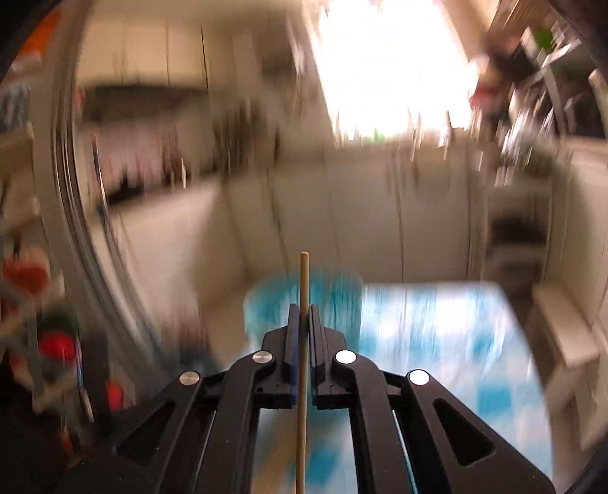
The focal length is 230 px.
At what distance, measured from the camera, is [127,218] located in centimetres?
95.1

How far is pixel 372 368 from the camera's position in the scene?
7.1 centimetres

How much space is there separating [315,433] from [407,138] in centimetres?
175.4

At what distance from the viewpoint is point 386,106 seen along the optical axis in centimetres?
141.6

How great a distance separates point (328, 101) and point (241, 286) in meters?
1.602

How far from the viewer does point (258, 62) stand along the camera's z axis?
1.414m

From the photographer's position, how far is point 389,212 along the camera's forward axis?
115.6 cm

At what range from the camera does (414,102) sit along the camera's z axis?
1.311 m

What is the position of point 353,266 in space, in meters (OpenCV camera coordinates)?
(0.309, 0.070, 1.390)

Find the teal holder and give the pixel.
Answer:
(275, 304)

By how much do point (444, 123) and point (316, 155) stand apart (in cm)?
103.8

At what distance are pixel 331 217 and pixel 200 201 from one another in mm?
851

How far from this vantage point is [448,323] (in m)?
0.368

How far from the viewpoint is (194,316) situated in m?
1.013

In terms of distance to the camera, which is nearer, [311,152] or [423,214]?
[423,214]

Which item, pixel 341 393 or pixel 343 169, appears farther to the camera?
pixel 343 169

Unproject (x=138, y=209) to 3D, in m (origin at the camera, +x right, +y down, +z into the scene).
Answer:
(-0.876, -0.241, 1.004)

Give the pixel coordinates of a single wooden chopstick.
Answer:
(304, 277)

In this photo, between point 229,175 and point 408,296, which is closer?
point 408,296
